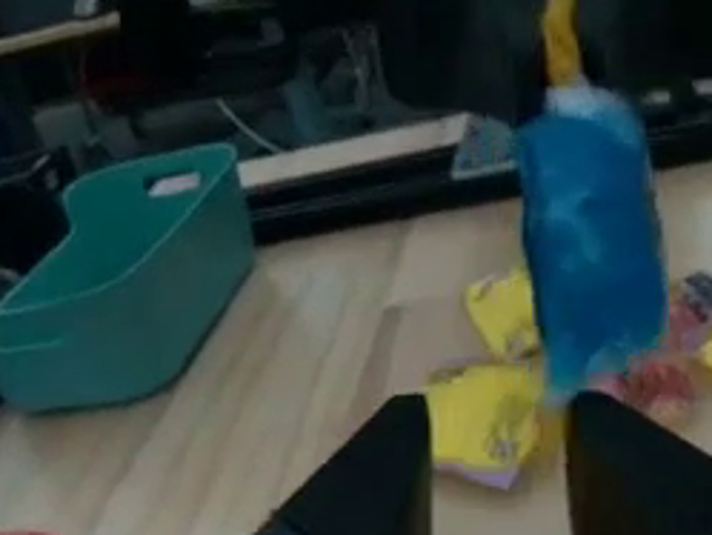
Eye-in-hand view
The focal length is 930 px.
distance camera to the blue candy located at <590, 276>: 9.9 centimetres
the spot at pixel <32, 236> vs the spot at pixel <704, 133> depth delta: 182.4 centimetres
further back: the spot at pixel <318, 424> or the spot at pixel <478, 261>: the spot at pixel <478, 261>
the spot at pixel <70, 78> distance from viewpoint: 369.0 centimetres
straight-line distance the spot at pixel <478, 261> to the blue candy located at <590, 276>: 46.3 centimetres
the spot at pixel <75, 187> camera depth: 67.6 centimetres
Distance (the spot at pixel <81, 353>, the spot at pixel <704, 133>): 40.0 centimetres
